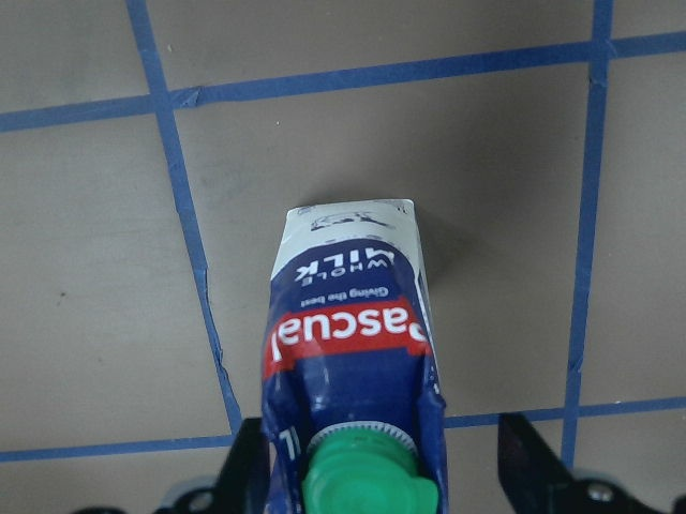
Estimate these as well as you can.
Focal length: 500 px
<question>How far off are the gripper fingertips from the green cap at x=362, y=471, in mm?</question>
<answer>36 mm.</answer>
